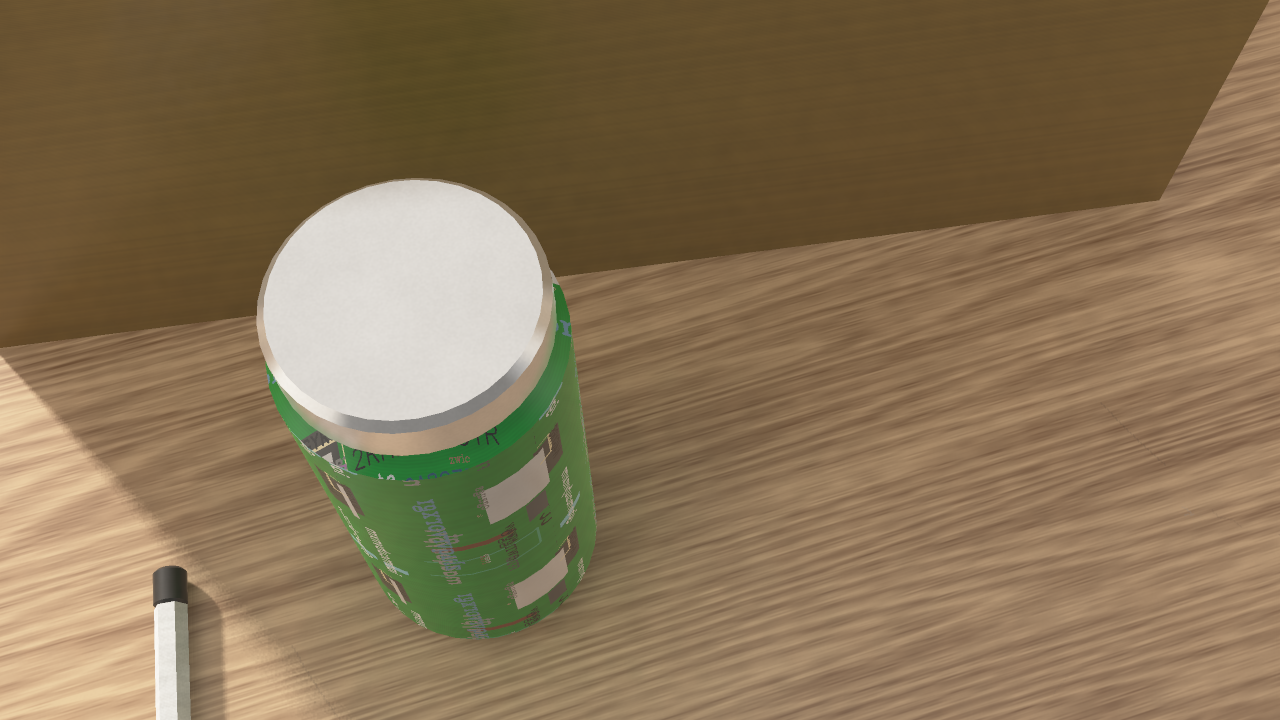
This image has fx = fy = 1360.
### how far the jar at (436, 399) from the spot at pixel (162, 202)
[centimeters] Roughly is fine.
The distance from the jar at (436, 399) to the spot at pixel (162, 202) is 16 cm.

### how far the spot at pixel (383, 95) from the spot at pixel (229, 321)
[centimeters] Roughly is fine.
The distance from the spot at pixel (383, 95) to the spot at pixel (229, 321) is 13 cm.

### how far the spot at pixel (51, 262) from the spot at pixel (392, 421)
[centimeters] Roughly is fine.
The distance from the spot at pixel (51, 262) to the spot at pixel (392, 421) is 19 cm.

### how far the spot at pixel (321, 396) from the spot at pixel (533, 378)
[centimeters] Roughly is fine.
The distance from the spot at pixel (321, 396) to the spot at pixel (533, 378) is 4 cm.

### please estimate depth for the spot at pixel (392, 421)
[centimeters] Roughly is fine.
The range from the camera to the spot at pixel (392, 421) is 28 cm.

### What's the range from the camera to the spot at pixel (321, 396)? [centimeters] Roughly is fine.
The spot at pixel (321, 396) lies at roughly 28 cm from the camera.

